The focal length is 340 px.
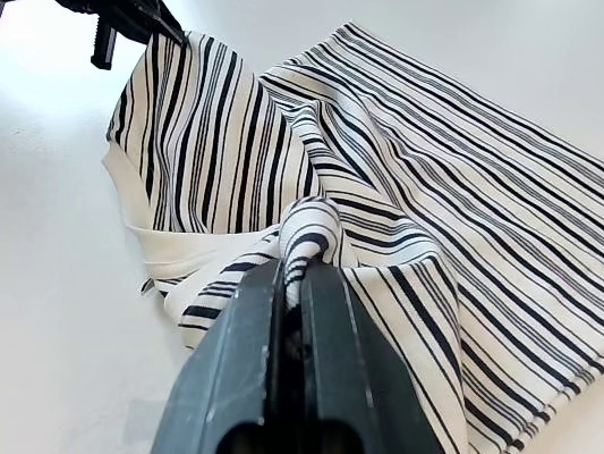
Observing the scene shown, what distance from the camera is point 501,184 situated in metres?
0.202

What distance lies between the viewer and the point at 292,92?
271 mm

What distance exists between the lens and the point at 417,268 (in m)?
0.126

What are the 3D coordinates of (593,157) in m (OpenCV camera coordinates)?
(0.175, -0.042, 0.210)

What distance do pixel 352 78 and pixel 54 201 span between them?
0.233 m

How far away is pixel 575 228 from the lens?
180mm

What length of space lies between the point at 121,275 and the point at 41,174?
12.3cm

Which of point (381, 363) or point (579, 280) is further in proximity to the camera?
point (579, 280)

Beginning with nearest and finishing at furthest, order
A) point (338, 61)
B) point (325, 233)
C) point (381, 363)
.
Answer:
1. point (381, 363)
2. point (325, 233)
3. point (338, 61)

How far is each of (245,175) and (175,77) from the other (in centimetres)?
8.6

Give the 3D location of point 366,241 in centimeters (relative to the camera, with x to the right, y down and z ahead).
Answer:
(3.0, 0.7, 16.0)

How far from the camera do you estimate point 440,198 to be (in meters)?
0.198

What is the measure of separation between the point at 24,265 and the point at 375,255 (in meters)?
0.201

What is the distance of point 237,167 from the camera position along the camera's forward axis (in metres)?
0.201

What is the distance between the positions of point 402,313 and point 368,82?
21.3cm

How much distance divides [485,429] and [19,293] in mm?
237

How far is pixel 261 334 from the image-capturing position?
0.207 feet

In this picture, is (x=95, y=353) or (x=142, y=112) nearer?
(x=95, y=353)

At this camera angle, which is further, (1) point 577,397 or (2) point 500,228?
(2) point 500,228

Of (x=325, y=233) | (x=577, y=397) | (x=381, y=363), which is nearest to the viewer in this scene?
(x=381, y=363)

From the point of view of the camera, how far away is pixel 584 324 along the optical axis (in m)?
0.150

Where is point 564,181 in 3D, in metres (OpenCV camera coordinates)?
(0.149, -0.026, 0.199)

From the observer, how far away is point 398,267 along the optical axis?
4.86 inches
